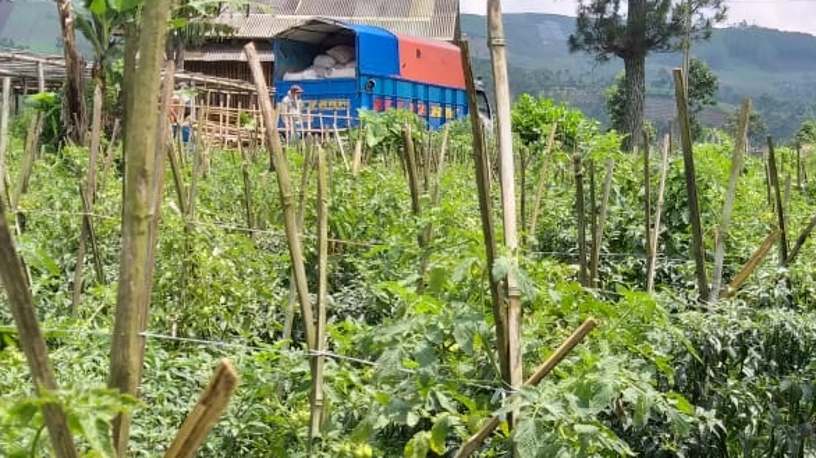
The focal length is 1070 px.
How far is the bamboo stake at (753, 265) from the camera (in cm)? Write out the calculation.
Endpoints: (779, 231), (725, 295)
Real size ≈ 27.5 cm
Size in the image = √((779 - 725)² + (295 - 231)²) = 84 px
Distance from the camera = focal length · real size / size in the image = 1070 · 27.5 / 84 = 350.3 cm
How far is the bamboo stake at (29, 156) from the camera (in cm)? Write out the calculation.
Endpoints: (40, 111), (14, 213)
Real size ≈ 35.1 cm
Size in the image = √((40 - 14)² + (213 - 111)²) = 105 px
Distance from the camera = focal length · real size / size in the image = 1070 · 35.1 / 105 = 357.7 cm
